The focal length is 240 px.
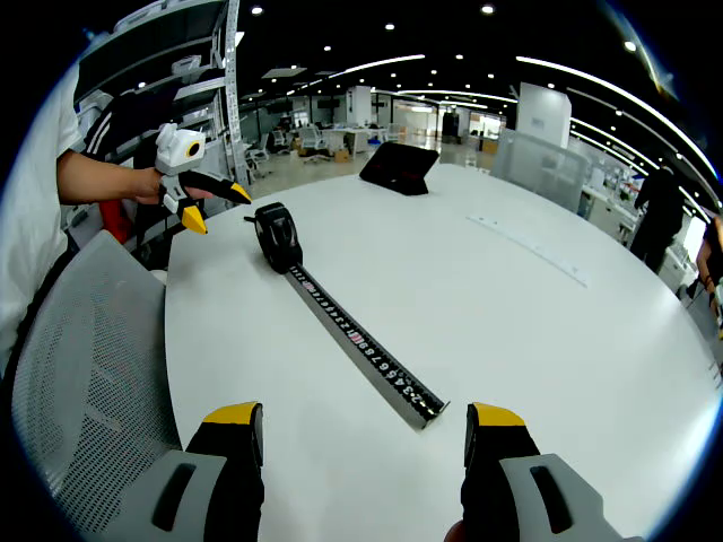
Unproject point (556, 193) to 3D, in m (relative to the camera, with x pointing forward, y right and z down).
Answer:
(0.767, 0.873, -0.424)

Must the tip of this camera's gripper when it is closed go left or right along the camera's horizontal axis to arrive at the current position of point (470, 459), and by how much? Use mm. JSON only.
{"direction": "right", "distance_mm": 32}

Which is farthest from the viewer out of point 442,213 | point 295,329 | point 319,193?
point 319,193

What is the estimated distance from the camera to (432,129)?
4806 mm

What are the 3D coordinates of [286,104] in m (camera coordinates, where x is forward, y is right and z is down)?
(4.296, -1.883, -4.387)

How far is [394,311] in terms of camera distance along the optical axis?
0.841ft

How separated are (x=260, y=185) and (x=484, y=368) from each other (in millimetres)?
3766

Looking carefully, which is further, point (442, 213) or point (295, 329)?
point (442, 213)

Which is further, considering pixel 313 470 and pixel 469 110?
pixel 469 110

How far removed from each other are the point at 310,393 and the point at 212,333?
0.456 feet

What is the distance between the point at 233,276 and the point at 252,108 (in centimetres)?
599.6

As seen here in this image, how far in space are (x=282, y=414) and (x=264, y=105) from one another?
20.641ft

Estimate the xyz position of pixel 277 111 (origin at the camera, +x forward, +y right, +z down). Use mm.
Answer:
(4304, -2086, -4195)

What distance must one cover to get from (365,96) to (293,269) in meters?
6.029

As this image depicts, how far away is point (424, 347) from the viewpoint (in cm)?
22.0

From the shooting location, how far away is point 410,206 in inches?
19.09

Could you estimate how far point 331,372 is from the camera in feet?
0.660

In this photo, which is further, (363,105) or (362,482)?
(363,105)

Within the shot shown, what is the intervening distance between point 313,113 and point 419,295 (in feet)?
20.494

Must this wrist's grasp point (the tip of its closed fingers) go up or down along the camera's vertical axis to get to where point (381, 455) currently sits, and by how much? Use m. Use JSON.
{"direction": "down", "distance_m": 0.063}

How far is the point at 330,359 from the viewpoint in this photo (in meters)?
0.211

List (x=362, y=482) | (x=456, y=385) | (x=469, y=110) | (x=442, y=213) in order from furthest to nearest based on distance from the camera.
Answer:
(x=469, y=110) > (x=442, y=213) > (x=456, y=385) > (x=362, y=482)

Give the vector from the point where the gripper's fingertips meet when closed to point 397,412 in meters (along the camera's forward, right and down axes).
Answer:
(0.045, 0.022, 0.038)

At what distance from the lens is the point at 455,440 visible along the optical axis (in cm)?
14.8

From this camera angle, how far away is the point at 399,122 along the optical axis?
15.660 ft

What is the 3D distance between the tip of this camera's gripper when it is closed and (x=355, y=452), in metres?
0.065

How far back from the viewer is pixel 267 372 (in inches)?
7.78
